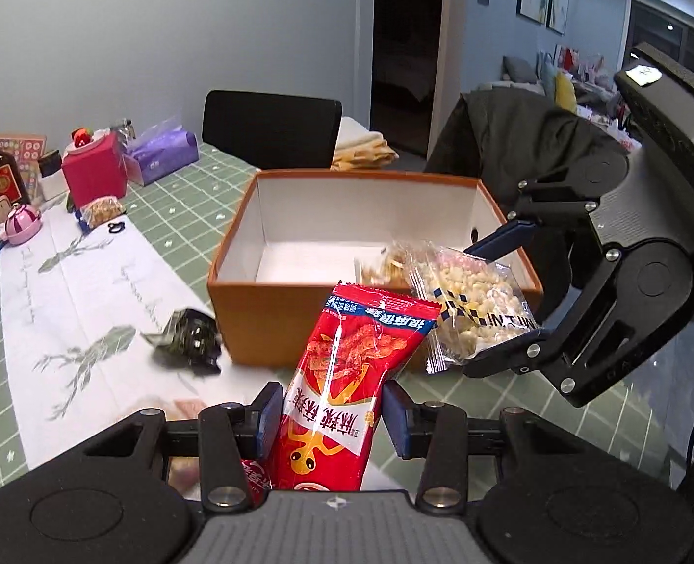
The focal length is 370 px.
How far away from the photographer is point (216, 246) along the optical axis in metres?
0.509

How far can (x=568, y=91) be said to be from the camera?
257.4cm

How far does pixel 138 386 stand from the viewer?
329mm

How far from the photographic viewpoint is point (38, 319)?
0.387 metres

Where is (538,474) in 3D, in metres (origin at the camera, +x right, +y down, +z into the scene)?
(0.039, 0.038, 0.059)

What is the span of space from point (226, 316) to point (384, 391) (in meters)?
0.206

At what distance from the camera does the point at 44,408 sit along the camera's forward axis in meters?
0.291

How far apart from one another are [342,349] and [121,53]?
1.000m

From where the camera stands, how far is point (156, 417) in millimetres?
86

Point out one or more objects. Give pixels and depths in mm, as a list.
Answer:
- chair [271,128]: 762 mm
- red foil snack packet [334,393]: 144 mm
- orange open cardboard box [256,304]: 297 mm
- table [217,177]: 678 mm
- tabletop [177,192]: 637 mm

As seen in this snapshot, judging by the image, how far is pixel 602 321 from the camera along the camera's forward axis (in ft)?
0.460

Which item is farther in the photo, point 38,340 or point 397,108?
point 397,108

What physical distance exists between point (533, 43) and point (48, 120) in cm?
359.4

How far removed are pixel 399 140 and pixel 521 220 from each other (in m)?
2.749

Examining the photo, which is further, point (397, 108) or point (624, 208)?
point (397, 108)

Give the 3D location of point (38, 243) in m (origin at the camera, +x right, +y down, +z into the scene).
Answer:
(-0.602, -0.086, 0.527)

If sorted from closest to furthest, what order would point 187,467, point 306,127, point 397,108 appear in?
1. point 187,467
2. point 306,127
3. point 397,108

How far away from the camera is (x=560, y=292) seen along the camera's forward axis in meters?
0.740
